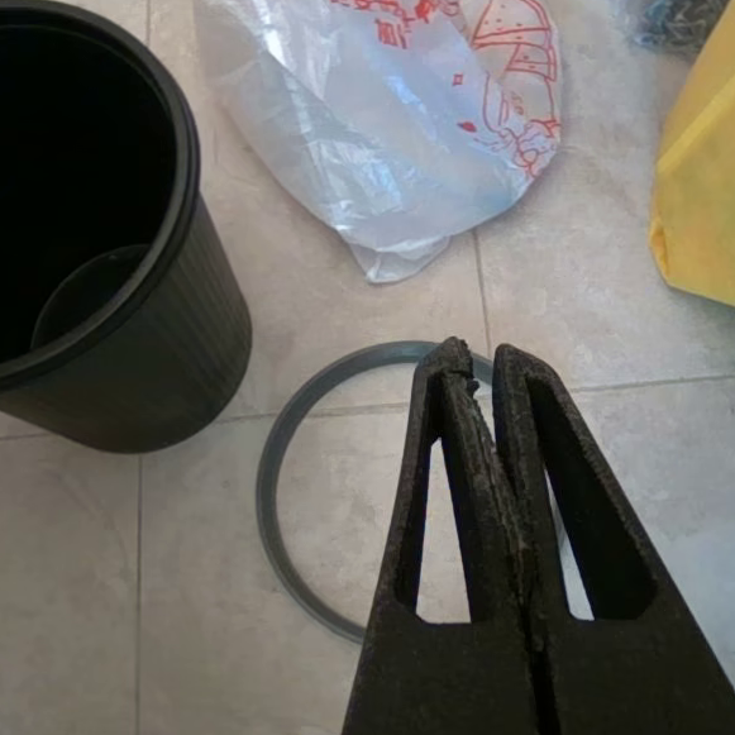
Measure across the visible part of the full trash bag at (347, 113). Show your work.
True size ≈ 27.8 cm
Opposite edges: (227, 113), (562, 113)
Apparent size = 562 - 227 = 335 px
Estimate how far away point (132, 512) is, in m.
0.65
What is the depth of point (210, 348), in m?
0.57
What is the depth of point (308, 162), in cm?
62.9
